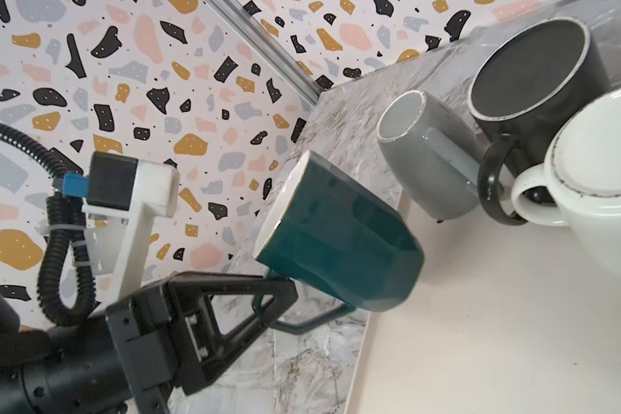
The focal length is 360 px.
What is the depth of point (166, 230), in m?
0.71
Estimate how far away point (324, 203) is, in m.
0.24
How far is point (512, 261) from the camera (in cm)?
29.4
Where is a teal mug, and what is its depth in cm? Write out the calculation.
Pixel: (335, 241)
Edges: (318, 289), (372, 193)
Apparent size = √((372 − 318)² + (289 − 193)²) = 110 px
Actual size ≈ 7.4 cm
Depth = focal length × actual size / apparent size = 360 × 7.4 / 110 = 24.2 cm
